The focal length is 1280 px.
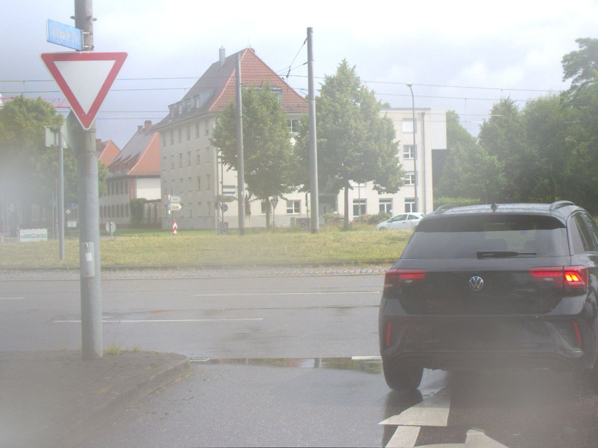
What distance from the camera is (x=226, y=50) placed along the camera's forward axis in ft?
39.6

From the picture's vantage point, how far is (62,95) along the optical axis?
40.4 ft

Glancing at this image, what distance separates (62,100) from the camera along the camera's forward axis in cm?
1232

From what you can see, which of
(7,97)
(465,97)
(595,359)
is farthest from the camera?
(465,97)

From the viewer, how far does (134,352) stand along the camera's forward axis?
1284cm

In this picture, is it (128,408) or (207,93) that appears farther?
(207,93)

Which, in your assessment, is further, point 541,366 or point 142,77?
point 142,77

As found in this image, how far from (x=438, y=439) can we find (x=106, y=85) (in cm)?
474

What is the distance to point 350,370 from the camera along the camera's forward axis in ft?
32.3

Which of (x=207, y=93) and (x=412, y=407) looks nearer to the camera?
(x=412, y=407)

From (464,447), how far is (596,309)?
6.07 ft

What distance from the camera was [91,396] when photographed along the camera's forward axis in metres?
9.80

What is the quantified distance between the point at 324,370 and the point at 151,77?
372 centimetres

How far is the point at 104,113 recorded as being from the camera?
12.1 metres

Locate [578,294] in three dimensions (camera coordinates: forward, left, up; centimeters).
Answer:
(942, -205, -52)

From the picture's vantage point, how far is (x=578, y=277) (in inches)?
370

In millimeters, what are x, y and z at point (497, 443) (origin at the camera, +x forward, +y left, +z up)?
(8807, -1361, -1500)

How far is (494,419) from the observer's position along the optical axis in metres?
9.41

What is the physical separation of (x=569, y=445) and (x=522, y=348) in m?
0.84

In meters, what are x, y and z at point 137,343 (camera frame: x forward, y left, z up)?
(12.09, 1.52, -1.12)

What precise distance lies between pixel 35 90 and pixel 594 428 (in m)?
6.19

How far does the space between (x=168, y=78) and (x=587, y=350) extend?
16.0 feet

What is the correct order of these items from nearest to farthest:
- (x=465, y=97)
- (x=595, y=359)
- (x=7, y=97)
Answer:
(x=595, y=359) < (x=7, y=97) < (x=465, y=97)
